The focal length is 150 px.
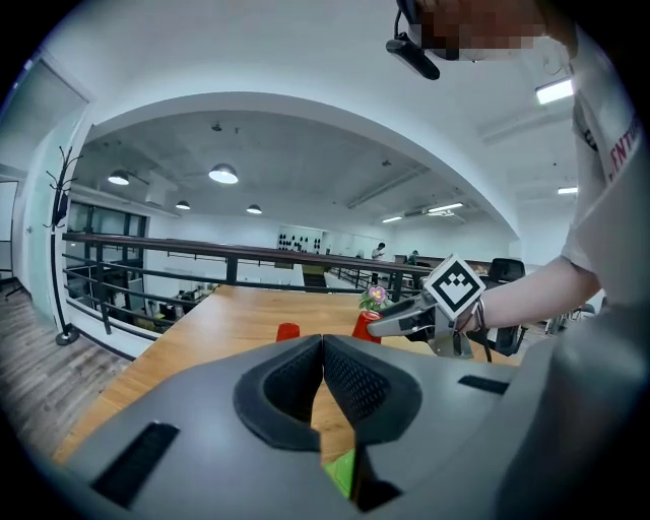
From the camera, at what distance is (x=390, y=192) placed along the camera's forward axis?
443.6cm

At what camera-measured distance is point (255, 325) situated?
43.0 cm

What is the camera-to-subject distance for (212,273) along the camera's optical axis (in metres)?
4.999

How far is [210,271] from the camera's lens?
4.977m

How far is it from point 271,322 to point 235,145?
4.236 meters

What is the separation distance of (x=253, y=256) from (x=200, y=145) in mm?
4120

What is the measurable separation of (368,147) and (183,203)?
6.118m

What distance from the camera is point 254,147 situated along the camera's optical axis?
2.998 m

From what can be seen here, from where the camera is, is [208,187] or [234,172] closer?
[234,172]

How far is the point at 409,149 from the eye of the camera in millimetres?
1157

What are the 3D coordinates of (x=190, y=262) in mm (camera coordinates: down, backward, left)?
(55, -4723, 4950)

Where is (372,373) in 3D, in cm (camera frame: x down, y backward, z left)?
(5.1, -5.9, -2.3)

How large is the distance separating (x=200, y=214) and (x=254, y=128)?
4.163m

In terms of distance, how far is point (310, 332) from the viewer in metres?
0.444

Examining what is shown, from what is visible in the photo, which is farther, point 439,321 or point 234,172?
point 234,172

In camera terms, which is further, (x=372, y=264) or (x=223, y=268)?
(x=223, y=268)

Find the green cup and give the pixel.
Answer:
(342,474)

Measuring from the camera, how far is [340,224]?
587.5 centimetres
